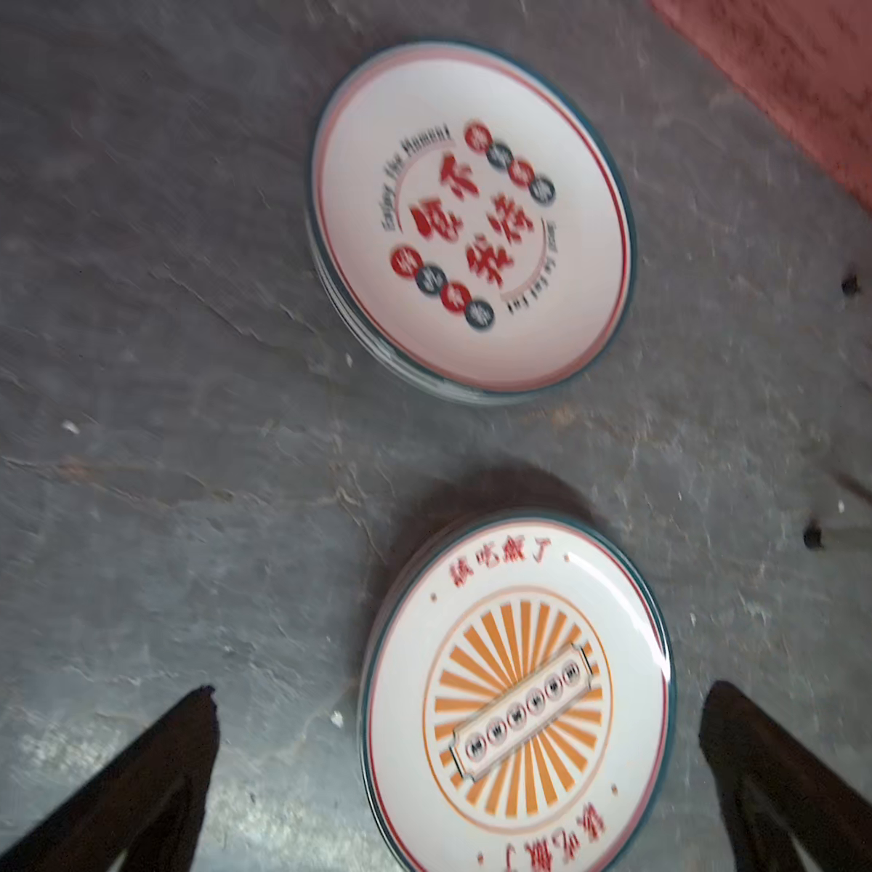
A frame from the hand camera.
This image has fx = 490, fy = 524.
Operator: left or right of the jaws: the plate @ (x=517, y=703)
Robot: right
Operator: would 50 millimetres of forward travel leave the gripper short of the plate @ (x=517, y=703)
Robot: yes
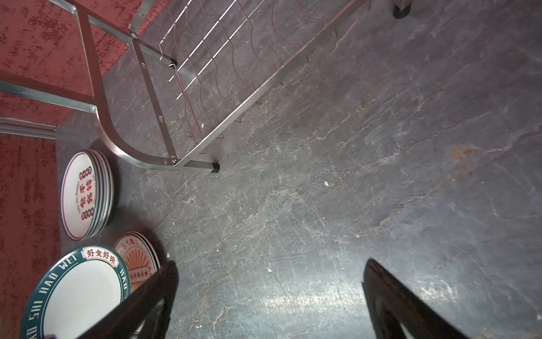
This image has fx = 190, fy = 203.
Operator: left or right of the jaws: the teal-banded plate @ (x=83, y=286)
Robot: left
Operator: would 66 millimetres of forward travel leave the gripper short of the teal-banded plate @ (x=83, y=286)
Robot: yes
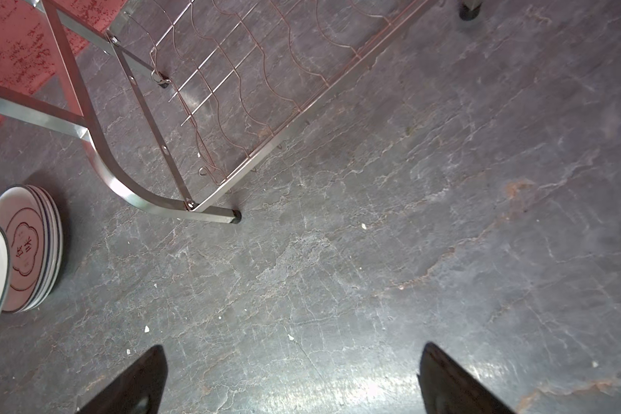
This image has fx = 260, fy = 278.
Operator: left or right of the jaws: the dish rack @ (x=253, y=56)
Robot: left
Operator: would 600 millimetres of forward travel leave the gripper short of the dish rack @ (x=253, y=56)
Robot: no
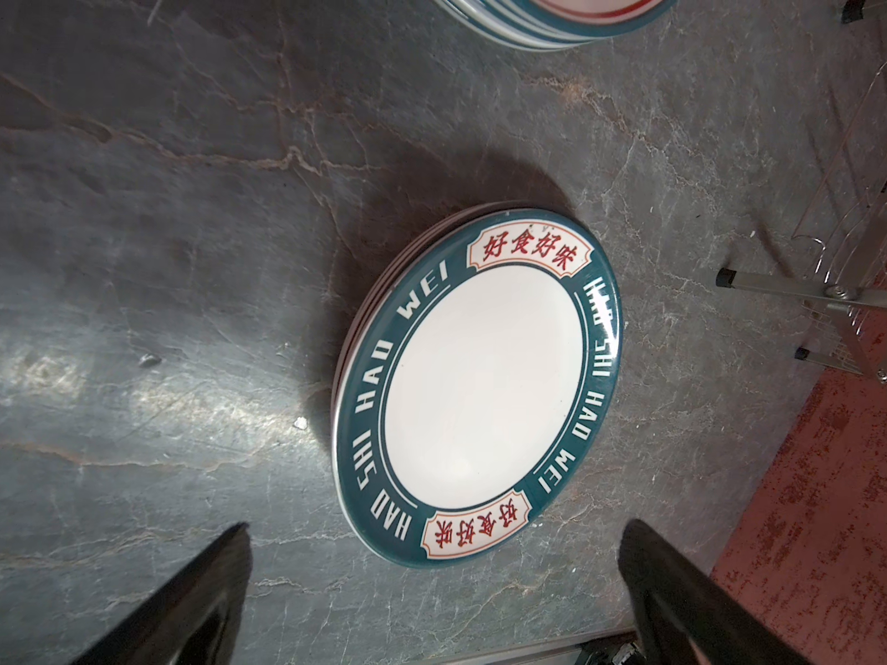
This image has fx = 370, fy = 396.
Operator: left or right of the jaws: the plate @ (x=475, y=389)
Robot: right
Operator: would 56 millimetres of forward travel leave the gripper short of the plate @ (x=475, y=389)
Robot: yes
